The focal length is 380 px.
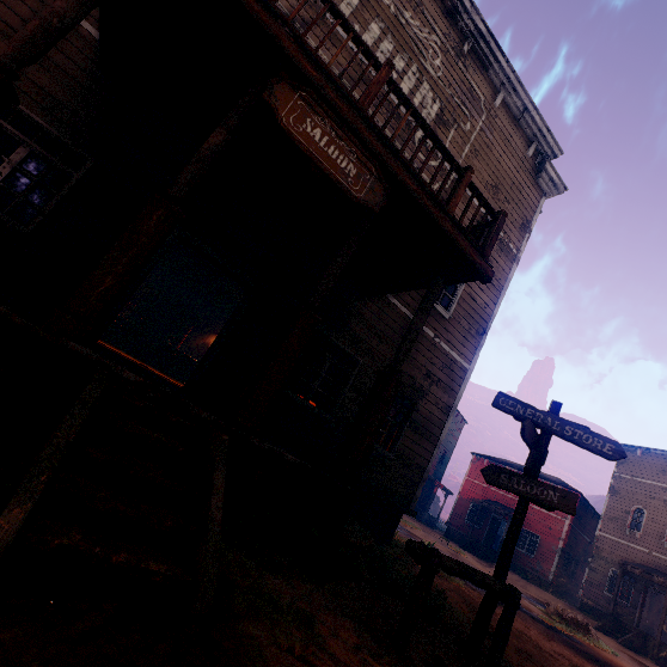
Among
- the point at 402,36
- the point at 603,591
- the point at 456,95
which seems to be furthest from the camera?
the point at 603,591

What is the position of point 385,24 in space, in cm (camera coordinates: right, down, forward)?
(123, -722, 894)

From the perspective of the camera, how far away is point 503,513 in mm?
26557

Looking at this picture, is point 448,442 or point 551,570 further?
point 448,442

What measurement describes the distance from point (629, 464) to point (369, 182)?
97.3 ft

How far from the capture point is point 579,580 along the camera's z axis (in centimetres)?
2843

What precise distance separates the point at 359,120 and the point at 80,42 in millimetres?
4753

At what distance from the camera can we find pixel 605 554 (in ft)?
75.7

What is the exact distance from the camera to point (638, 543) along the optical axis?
21965 millimetres

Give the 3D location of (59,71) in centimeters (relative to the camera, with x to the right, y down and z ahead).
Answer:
(-407, -391, 586)

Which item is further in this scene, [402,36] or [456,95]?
[456,95]

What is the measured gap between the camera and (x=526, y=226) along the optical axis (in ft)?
38.6

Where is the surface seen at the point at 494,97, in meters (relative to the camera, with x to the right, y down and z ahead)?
(4.66, -6.82, 10.93)

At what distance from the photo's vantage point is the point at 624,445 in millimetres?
25403

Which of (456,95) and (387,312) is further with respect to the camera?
(456,95)

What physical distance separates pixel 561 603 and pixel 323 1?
93.6 ft

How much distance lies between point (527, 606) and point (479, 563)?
8451 millimetres

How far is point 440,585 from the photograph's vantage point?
7969mm

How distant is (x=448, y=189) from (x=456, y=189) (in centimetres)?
477

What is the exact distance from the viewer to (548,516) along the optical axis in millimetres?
26497

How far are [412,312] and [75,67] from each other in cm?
766

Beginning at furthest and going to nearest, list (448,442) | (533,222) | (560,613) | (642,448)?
(448,442), (642,448), (560,613), (533,222)

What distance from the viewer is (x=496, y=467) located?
17.3ft
